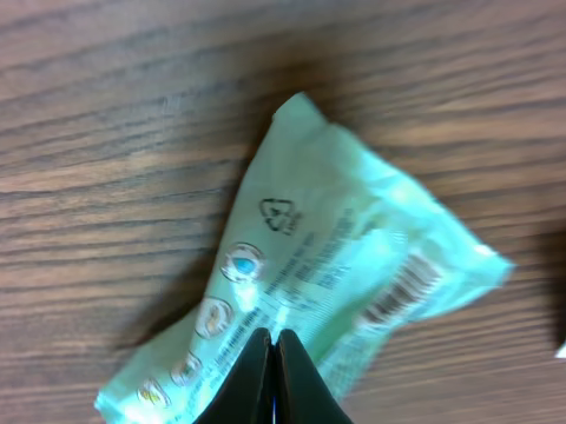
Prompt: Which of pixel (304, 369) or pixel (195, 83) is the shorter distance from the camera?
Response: That would be pixel (304, 369).

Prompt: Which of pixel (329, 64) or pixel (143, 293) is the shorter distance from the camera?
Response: That would be pixel (329, 64).

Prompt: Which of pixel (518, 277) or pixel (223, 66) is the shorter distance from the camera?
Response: That would be pixel (223, 66).

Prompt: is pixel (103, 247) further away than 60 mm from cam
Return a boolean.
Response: True

